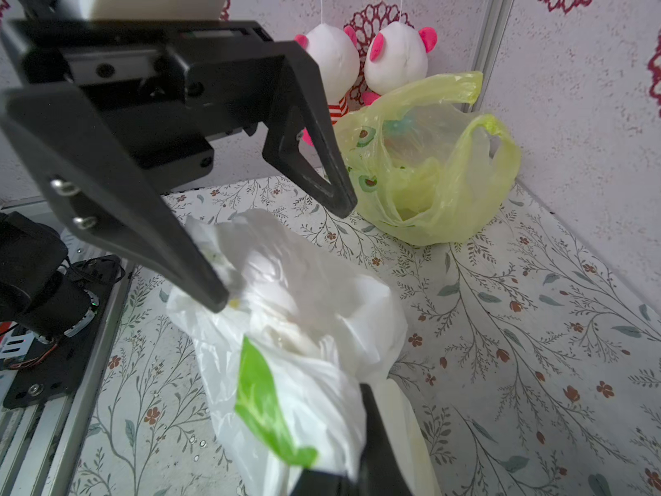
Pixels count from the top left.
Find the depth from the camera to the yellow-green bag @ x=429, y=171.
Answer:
About 40.1 cm from the camera.
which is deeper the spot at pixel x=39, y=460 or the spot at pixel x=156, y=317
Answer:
I think the spot at pixel x=156, y=317.
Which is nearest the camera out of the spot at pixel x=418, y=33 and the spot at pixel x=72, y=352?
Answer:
Looks like the spot at pixel x=72, y=352.
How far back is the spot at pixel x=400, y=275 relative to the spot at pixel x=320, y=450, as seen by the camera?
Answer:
Roughly 34.9 cm.
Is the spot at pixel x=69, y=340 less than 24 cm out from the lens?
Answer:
Nope.
